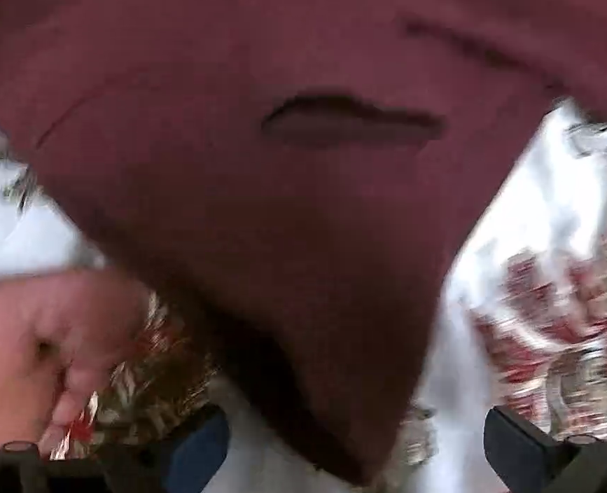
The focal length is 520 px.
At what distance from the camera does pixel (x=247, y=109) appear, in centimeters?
Roughly 21.4 centimeters.

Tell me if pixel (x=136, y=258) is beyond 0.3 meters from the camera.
No.

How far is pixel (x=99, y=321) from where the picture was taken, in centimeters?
Maybe 15.9 centimeters.

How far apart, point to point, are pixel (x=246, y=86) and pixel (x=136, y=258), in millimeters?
It comes to 92 millimeters.

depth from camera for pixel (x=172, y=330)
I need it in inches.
Around 6.7 inches.

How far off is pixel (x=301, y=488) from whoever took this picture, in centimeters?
16.8 centimeters from the camera.

